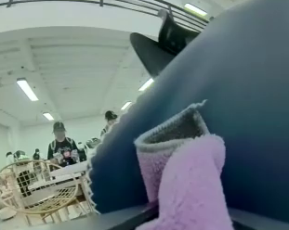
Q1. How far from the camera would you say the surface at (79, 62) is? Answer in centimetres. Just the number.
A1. 283.9

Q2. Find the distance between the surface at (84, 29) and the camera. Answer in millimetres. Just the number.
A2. 1766

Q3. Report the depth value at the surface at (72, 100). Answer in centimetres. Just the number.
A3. 451.8

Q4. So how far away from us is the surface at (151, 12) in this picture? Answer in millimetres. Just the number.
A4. 2504

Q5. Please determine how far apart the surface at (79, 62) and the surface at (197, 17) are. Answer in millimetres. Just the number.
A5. 2942

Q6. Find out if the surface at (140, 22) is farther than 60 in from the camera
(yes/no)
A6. Yes

